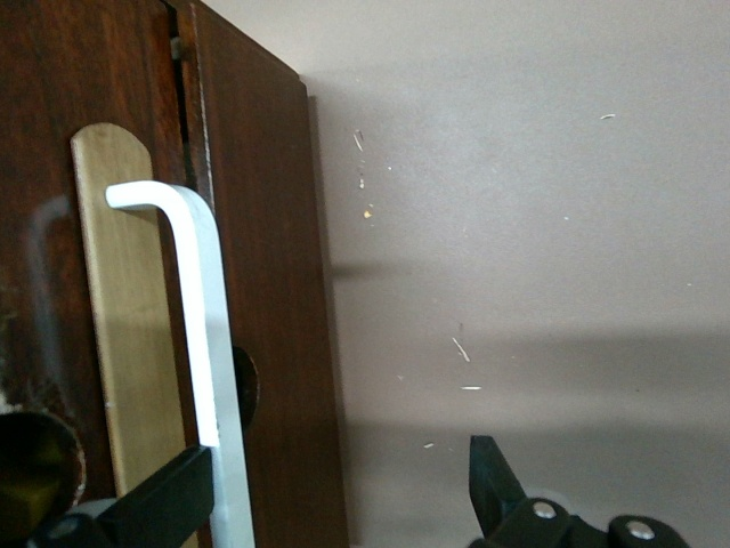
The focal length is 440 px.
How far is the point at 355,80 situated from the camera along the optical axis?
269 millimetres

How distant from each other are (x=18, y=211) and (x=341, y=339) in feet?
0.645

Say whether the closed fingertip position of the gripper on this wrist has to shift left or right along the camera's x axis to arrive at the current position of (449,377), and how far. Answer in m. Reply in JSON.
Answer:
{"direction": "right", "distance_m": 0.060}

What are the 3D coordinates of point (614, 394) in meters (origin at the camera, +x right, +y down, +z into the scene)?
(0.135, 0.063, 0.241)

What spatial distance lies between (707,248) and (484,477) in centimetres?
17.9

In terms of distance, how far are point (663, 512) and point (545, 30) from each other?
268mm

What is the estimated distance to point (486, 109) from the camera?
24.6cm

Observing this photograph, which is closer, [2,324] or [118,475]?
[2,324]

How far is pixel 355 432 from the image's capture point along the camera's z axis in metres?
0.293

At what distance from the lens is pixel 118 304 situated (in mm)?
141

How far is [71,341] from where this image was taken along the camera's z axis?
0.424ft

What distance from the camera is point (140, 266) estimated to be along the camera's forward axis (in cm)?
15.1

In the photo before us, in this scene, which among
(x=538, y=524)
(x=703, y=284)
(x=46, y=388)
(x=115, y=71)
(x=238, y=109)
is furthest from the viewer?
(x=703, y=284)

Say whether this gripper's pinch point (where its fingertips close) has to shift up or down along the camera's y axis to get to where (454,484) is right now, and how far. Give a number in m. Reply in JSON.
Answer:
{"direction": "down", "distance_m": 0.066}

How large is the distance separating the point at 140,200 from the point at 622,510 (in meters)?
0.285

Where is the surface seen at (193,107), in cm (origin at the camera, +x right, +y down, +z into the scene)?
(-7.1, -6.9, 17.8)

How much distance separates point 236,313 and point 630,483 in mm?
231

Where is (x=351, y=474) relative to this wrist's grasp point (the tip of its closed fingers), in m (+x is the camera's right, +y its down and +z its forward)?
(-0.001, 0.069, 0.133)

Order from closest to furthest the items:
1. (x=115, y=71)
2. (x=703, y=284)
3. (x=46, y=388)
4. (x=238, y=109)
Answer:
(x=46, y=388) → (x=115, y=71) → (x=238, y=109) → (x=703, y=284)

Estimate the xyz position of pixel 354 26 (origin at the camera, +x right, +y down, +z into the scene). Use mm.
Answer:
(-9, -152, 265)

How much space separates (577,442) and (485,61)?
22.1cm

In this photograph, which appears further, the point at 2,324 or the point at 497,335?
the point at 497,335

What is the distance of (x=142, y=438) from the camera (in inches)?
5.70

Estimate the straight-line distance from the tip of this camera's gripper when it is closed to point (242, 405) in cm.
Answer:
5.3

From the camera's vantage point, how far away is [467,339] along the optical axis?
0.264 meters

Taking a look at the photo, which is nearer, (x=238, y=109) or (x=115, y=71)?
(x=115, y=71)

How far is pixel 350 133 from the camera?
273 millimetres
